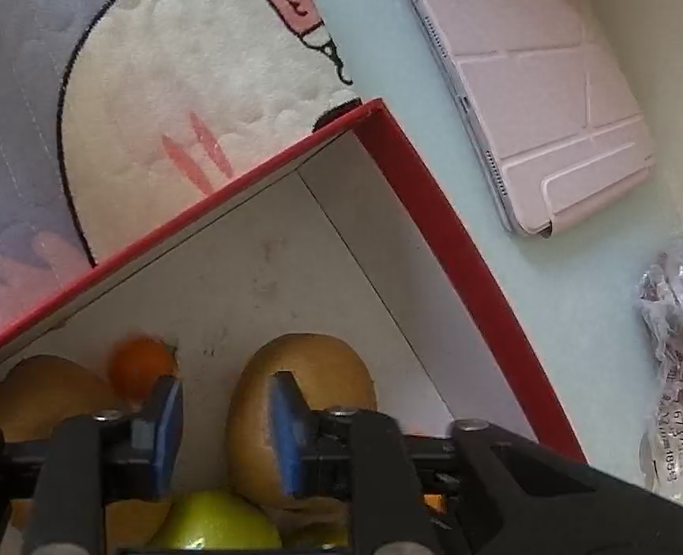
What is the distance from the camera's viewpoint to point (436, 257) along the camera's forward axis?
227 millimetres

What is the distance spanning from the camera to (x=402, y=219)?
9.00 inches

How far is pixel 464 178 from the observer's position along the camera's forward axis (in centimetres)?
34.6

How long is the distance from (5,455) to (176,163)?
160 mm

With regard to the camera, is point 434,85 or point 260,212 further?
point 434,85

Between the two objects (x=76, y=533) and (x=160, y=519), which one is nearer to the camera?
(x=76, y=533)

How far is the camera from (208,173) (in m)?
0.232

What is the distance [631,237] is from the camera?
0.453 metres

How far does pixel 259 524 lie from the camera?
177mm

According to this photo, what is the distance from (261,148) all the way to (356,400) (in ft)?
0.381

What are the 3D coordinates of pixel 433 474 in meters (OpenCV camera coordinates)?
(0.017, 0.034, 0.097)

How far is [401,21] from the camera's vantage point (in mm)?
346

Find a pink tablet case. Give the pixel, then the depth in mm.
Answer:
[536, 97], 389 mm

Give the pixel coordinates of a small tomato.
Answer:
(141, 365)

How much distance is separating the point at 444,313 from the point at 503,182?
14.1 cm

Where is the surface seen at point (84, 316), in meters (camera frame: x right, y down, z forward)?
(-0.090, 0.014, 0.194)

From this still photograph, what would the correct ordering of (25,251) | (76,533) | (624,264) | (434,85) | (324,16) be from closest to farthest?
(76,533) → (25,251) → (324,16) → (434,85) → (624,264)

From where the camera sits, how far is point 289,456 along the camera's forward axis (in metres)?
0.108

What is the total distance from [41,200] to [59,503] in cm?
15.5
